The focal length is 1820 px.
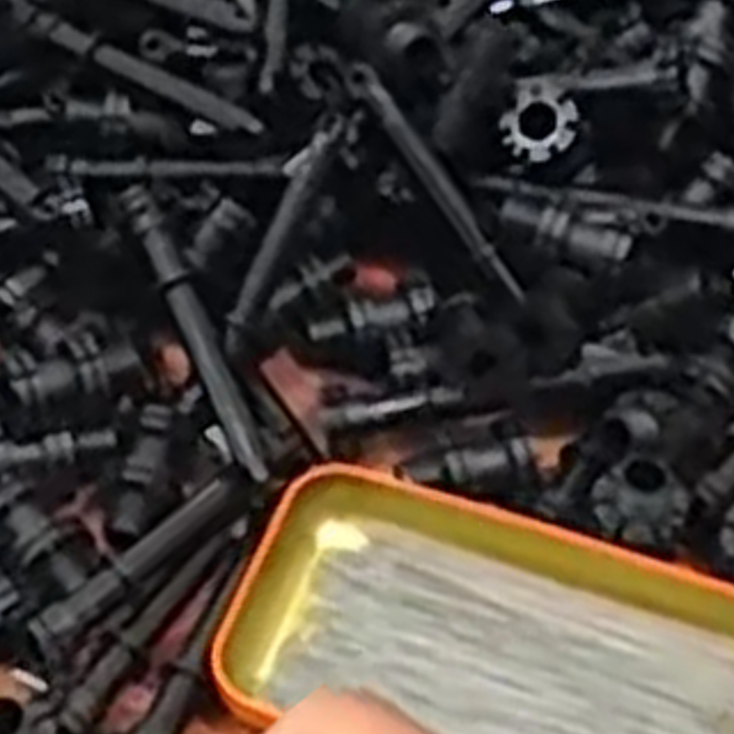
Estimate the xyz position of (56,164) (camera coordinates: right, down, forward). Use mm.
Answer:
(-96, -62, 554)

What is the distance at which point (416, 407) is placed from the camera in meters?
0.516

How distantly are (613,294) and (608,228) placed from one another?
0.063 ft

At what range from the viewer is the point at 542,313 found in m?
0.498

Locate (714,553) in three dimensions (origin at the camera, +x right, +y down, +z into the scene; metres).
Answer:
(0.090, 0.048, 0.485)

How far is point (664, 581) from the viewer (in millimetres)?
484

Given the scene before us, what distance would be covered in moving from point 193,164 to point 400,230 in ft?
0.239

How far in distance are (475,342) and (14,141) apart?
0.175 m

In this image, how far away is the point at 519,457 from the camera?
0.508m

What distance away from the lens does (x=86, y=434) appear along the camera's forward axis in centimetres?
51.0

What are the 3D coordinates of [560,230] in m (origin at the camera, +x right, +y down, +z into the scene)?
(0.055, -0.039, 0.521)

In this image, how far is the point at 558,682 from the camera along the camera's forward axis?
48.4 centimetres

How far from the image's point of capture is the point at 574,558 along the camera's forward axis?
0.488 m

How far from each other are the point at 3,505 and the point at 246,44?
0.160 metres

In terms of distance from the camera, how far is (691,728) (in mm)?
476

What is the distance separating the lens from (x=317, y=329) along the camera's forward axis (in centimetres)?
53.9

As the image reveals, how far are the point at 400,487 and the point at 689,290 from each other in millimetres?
105

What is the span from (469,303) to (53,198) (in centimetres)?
12.9
